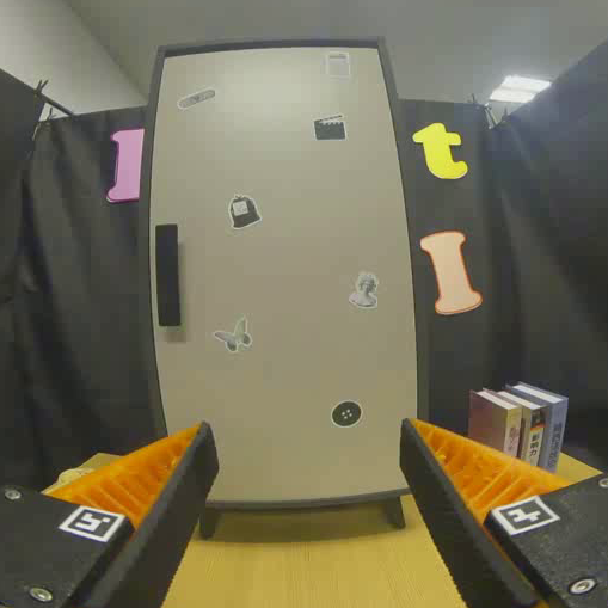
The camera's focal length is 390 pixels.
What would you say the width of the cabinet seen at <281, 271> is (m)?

0.352 metres.

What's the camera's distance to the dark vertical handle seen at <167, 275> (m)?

0.487 metres.

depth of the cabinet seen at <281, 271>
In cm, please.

51.2 centimetres.

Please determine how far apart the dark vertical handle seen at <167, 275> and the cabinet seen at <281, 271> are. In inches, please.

5.9 inches.

